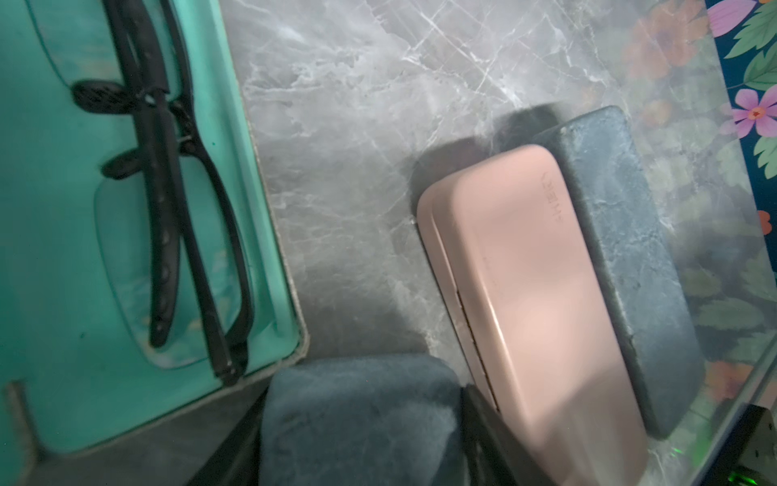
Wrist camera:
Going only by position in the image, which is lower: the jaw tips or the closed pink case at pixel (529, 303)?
the jaw tips
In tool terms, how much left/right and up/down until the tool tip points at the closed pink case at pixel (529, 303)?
6.3 cm right and 1.7 cm up
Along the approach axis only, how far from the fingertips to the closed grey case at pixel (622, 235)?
6.3 cm
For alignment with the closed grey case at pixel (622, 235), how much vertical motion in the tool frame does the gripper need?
2.9 cm up
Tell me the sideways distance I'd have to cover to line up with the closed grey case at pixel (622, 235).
12.5 cm right
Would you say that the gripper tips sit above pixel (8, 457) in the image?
yes
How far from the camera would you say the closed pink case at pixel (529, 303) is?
11.2 cm
